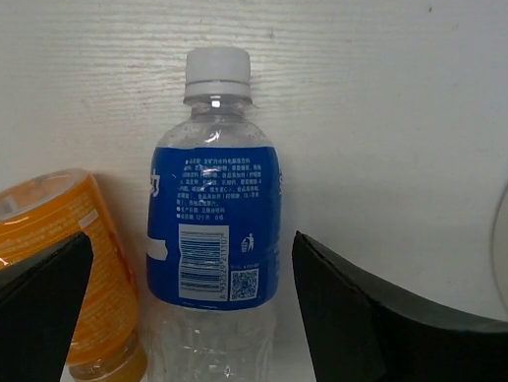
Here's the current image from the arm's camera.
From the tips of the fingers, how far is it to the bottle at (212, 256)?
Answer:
About 1.3 centimetres straight-line.
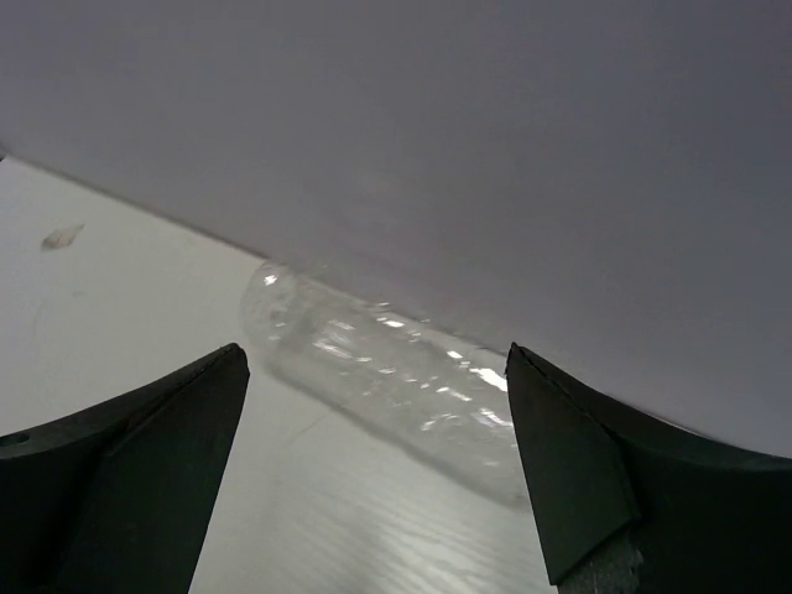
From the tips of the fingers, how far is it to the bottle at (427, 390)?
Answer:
About 11.8 centimetres straight-line.
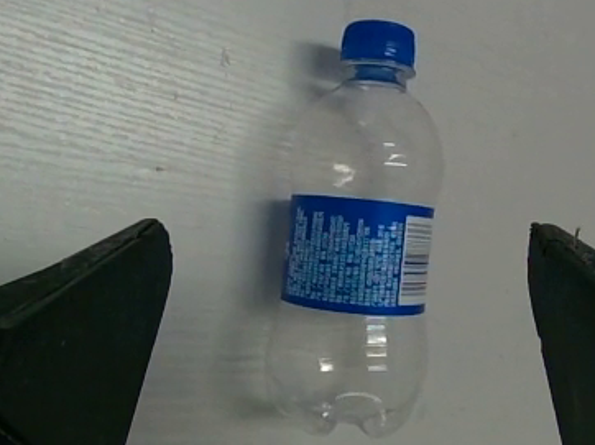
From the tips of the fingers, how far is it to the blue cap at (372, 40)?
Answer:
About 12.0 centimetres straight-line.
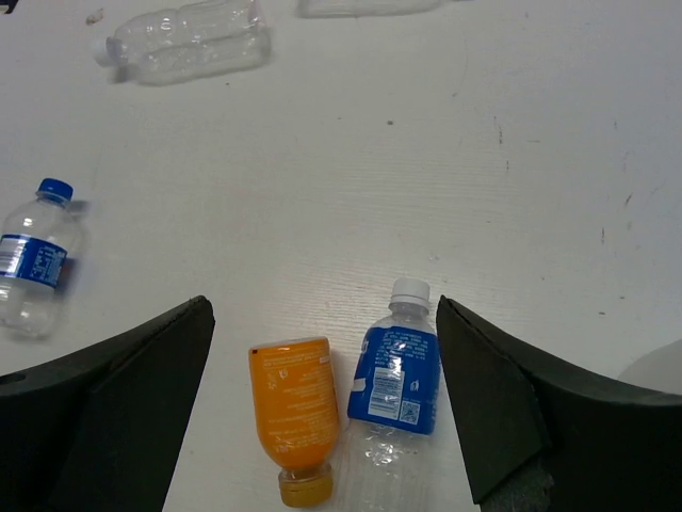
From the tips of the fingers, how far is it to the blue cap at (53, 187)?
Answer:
About 41.7 centimetres straight-line.
